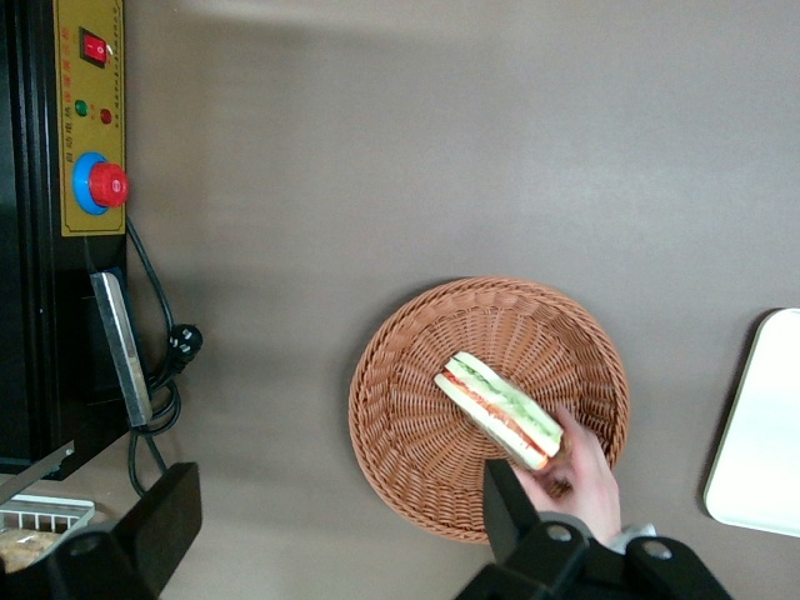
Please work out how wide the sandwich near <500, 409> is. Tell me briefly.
Somewhere near 0.056 m.
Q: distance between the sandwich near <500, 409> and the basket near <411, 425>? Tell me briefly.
approx 0.122 m
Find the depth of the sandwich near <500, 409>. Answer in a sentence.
I'd estimate 0.479 m.
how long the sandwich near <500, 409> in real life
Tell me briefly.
Approximately 0.142 m.
